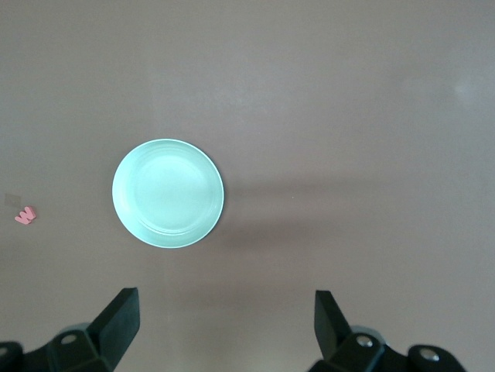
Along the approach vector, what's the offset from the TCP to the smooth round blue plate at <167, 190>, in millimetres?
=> That'd be 394 millimetres.
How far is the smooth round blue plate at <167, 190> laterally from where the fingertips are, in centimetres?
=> Just about 13.7 centimetres left.
